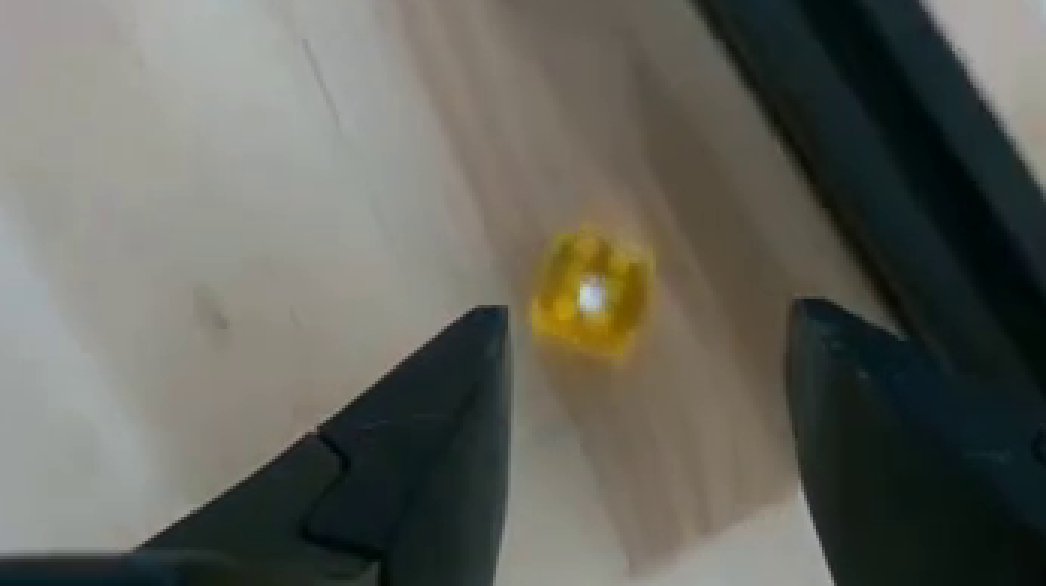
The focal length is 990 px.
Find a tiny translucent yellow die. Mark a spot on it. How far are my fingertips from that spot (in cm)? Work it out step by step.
Where the fingertips would meet: at (670, 355), depth ≈ 10.9 cm
Tiny translucent yellow die: at (597, 273), depth ≈ 12.5 cm
Forward = object depth − fingertip depth = 12.5 − 10.9 = 1.6 cm
Right of the fingertips ≈ -0.8 cm
Down from the fingertips ≈ -0.8 cm
Total distance = √(forward² + right² + down²) = √(1.6² + (-0.8)² + (-0.8)²) = 2.0 cm
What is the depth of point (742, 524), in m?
0.131
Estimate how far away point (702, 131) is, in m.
0.131
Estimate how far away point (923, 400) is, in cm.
8.1
